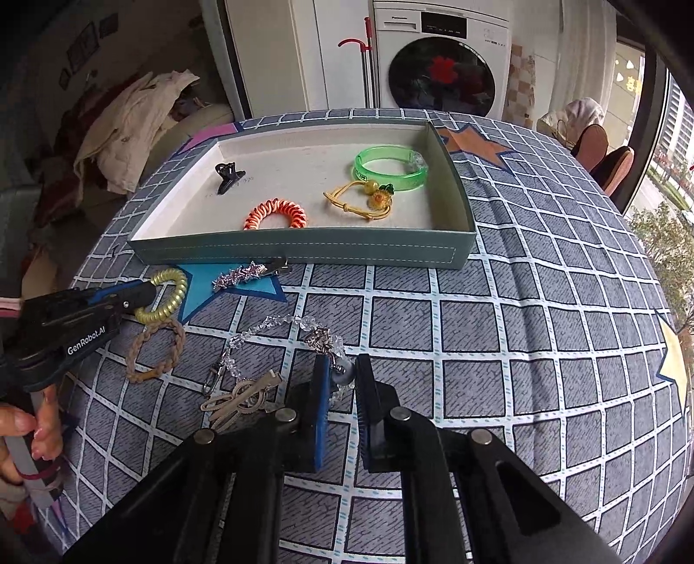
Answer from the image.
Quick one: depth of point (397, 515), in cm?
Its depth is about 9.6 cm.
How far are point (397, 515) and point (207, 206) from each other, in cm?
~30.7 cm
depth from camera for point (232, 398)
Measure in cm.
13.7 cm.
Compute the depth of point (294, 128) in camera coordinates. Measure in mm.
Depth: 287 mm.
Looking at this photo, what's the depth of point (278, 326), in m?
0.164 m, roughly.
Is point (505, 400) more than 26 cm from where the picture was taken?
No
